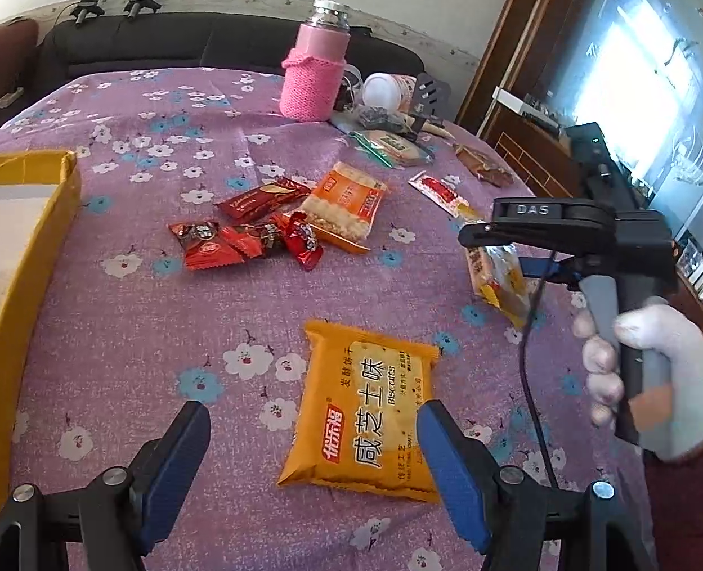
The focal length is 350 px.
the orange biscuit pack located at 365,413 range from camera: 15.9 cm
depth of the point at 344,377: 17.0 cm
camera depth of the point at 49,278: 15.9 cm
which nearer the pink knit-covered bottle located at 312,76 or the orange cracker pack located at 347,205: The orange cracker pack
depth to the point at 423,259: 30.0 cm
